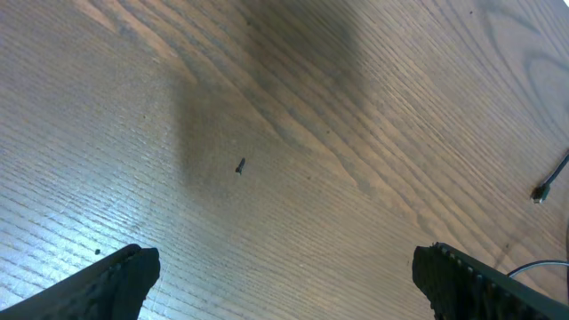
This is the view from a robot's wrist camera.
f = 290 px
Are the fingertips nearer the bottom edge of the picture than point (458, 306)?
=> no
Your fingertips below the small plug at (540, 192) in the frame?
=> yes
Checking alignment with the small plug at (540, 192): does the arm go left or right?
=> right
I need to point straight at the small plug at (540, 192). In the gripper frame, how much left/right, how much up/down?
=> right by 314 mm, down by 119 mm
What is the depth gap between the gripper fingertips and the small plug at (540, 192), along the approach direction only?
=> 230 mm
